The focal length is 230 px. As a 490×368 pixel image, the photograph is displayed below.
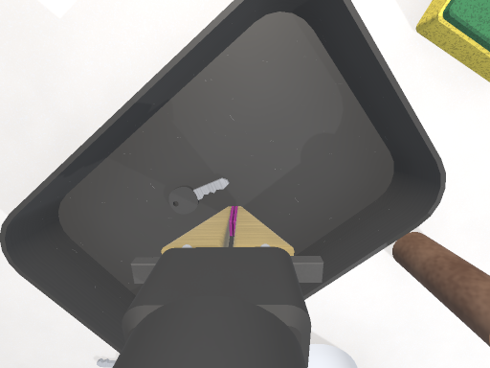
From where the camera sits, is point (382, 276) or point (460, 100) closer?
point (460, 100)

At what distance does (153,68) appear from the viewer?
147mm

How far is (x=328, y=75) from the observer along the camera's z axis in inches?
5.80

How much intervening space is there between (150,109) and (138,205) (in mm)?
71

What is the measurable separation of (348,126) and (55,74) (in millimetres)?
193

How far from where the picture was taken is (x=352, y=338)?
21.0 cm

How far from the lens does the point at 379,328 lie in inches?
8.17

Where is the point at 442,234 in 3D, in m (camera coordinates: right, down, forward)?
(0.156, 0.040, 0.183)

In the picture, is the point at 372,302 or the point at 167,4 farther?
the point at 372,302

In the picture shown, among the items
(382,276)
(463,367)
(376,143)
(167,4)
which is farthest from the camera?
(463,367)

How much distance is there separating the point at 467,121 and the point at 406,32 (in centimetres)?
7.5

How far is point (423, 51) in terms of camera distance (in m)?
0.147

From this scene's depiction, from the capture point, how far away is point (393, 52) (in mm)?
147

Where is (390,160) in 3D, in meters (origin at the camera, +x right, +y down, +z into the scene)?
(0.102, -0.017, 0.163)

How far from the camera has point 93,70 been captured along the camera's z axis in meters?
0.147

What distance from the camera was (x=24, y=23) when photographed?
13.9 cm

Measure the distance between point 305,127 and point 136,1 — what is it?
128 mm

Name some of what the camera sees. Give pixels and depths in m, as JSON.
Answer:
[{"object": "cylinder", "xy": [448, 280], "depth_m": 0.137}, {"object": "tray", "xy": [250, 127], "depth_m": 0.155}, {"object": "key", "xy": [193, 196], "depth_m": 0.163}]
